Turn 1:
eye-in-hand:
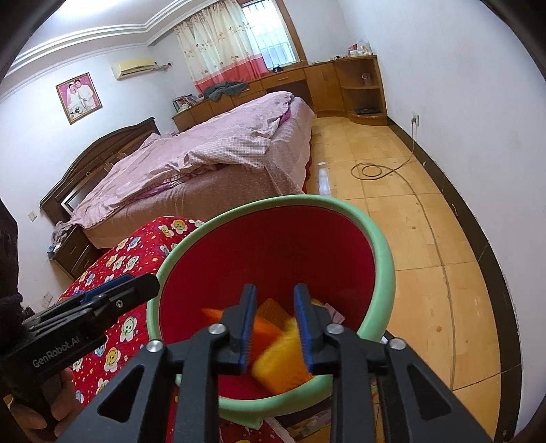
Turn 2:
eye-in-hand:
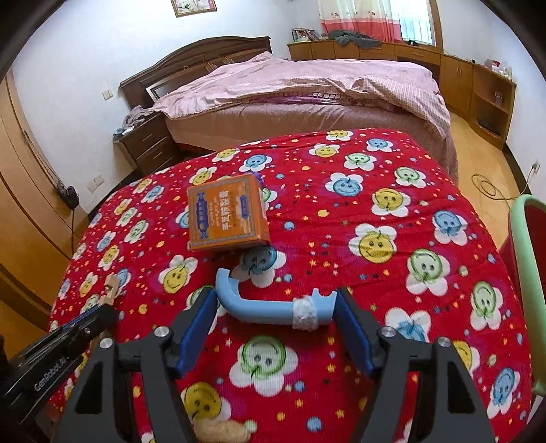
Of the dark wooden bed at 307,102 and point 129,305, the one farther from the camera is the dark wooden bed at 307,102.
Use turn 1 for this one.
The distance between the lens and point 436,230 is 75.4cm.
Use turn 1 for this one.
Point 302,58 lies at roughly 220.8cm from the camera.
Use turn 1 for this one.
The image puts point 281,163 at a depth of 77.4cm.
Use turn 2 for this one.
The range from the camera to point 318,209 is 17.4cm.
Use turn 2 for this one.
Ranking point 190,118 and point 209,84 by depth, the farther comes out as point 209,84.
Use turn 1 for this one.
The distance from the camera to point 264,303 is 36.5cm.
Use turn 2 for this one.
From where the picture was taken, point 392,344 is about 6.1cm away.
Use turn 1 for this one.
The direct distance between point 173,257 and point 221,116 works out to 198.6cm.
